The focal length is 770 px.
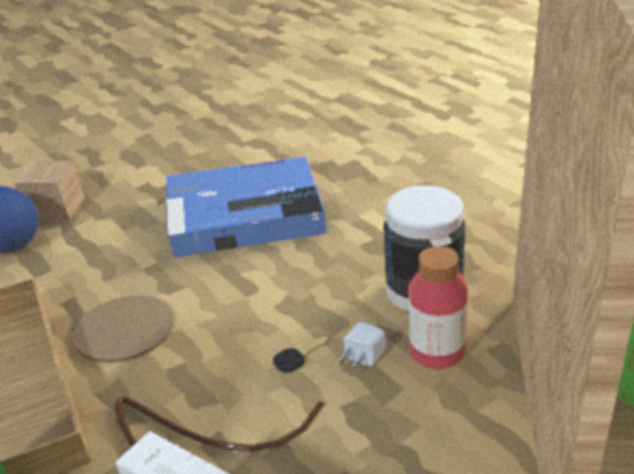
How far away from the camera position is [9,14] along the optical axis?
1.437 m

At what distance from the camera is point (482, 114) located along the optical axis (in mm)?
988

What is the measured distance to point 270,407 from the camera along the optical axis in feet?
1.964

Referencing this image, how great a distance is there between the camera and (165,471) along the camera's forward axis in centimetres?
44.2

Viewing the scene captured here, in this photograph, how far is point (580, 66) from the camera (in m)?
0.390

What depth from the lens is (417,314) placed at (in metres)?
0.593

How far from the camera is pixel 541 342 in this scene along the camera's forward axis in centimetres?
51.1
